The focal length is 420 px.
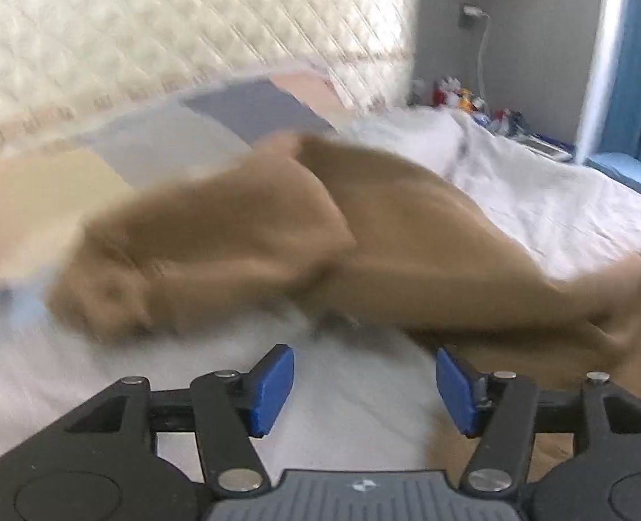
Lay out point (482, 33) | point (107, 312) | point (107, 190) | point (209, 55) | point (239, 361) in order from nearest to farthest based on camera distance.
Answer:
1. point (107, 312)
2. point (239, 361)
3. point (107, 190)
4. point (209, 55)
5. point (482, 33)

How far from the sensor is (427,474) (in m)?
0.061

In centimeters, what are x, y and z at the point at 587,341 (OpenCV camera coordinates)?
(22.3, 7.0, 30.0)

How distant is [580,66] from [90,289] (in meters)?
1.484

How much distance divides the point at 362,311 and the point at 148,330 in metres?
0.164

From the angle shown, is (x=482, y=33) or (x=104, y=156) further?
(x=482, y=33)

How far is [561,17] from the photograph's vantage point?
1073 mm

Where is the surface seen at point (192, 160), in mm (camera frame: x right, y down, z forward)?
(-162, -124, 501)

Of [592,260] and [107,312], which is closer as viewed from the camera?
[107,312]

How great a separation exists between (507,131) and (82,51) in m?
1.195

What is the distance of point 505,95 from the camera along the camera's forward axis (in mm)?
1339

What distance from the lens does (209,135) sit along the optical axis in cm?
55.5

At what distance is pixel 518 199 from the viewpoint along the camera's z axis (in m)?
0.627

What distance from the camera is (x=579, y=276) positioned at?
298 millimetres

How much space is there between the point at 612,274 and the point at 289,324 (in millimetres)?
287

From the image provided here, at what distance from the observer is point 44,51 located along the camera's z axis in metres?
0.444

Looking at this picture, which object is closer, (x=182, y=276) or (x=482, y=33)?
(x=182, y=276)

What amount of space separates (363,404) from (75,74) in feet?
1.902

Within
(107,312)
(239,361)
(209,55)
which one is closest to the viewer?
(107,312)

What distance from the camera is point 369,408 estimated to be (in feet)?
0.982

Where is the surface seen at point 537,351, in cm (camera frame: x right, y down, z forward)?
(17.5, 7.5, 30.6)

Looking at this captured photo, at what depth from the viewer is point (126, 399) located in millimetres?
87

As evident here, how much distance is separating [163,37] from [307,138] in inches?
15.89
